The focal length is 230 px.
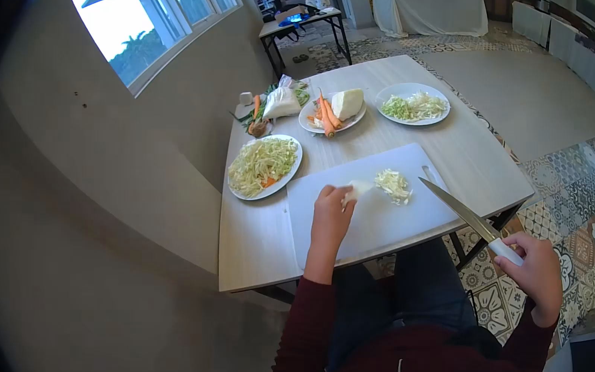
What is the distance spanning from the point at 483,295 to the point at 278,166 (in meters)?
1.096

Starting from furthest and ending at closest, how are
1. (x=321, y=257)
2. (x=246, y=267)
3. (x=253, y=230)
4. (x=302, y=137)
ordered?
(x=302, y=137)
(x=253, y=230)
(x=246, y=267)
(x=321, y=257)

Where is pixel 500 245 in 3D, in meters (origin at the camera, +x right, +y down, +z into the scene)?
(0.302, 0.084, 0.237)

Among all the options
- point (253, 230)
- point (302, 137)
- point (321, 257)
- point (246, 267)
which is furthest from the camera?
point (302, 137)

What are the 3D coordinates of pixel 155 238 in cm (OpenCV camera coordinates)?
(-42.2, 14.2, 57.2)

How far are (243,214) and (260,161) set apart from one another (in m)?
0.143

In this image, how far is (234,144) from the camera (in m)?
0.791

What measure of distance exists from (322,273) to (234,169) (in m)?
0.394

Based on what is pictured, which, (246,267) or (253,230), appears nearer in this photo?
(246,267)

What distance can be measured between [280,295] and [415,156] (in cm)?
54.3

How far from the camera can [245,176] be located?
0.597 meters

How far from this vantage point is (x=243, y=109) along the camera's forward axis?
0.929 meters

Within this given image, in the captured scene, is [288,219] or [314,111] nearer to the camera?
[288,219]

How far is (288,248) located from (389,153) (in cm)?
33.0

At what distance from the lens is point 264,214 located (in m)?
0.566

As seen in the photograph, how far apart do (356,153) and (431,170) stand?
0.194m

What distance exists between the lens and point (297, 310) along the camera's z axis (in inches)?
14.35

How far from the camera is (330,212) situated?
38.2cm

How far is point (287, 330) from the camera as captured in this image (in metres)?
0.356

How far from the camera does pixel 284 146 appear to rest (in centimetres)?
63.7

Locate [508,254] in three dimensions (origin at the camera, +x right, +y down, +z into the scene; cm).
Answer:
(30.4, 9.4, 21.9)

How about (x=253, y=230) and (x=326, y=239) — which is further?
(x=253, y=230)

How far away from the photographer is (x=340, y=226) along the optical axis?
0.379 meters
